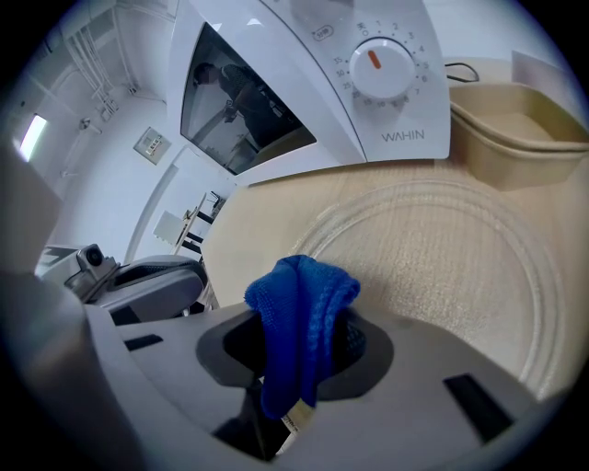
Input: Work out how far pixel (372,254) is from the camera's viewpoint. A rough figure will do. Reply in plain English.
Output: Pixel (372,254) appears at a camera distance of 10 cm.
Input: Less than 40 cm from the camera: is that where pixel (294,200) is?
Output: yes
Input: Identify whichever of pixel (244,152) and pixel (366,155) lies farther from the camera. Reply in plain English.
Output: Of pixel (244,152) and pixel (366,155), the camera is farther from pixel (244,152).
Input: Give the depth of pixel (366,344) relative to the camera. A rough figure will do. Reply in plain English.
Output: The distance from the camera to pixel (366,344) comes out to 5 cm.
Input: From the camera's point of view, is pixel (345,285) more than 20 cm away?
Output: no
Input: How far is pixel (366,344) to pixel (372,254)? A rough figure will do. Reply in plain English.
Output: distance from pixel (366,344) to pixel (372,254) is roughly 7 cm
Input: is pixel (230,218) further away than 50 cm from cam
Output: no
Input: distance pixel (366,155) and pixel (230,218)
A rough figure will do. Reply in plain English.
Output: The actual distance between pixel (366,155) and pixel (230,218) is close to 35 cm.
